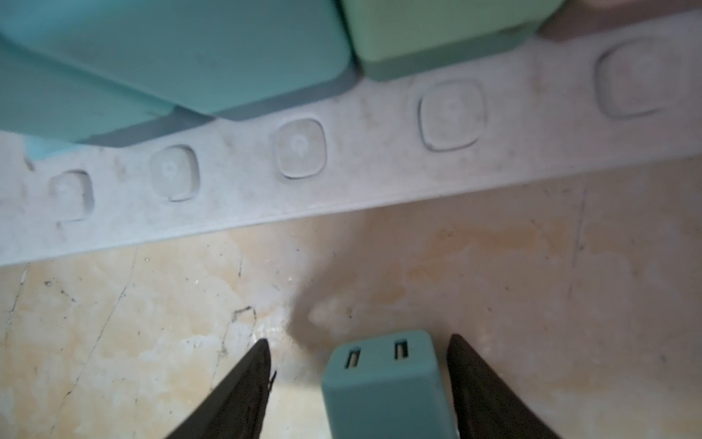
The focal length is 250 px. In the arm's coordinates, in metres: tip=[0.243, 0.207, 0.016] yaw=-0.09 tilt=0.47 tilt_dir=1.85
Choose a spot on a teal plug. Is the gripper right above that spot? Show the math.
Teal plug: pixel (384, 392)
Going straight down, the gripper lands at: (352, 354)
Gap right in the image ≈ 0.013 m
Gap up in the image ≈ -0.002 m
Image right, in the arm's axes = (cos(yaw), sin(yaw)) = (cos(-0.09), sin(-0.09)) = (0.996, -0.090)
Image up, in the arm's axes = (-sin(yaw), cos(yaw)) = (0.090, 0.996)
Move = gap right × image right + gap up × image up = 0.013 × (0.996, -0.090) + (-0.002) × (0.090, 0.996) = (0.013, -0.003) m
Target = tip + move = (0.243, 0.207) + (0.013, -0.003) = (0.256, 0.204) m
Distance to move = √(0.013² + (-0.003)²) = 0.013 m
Lined up (within 0.02 m)? 0.013 < 0.02, so yes
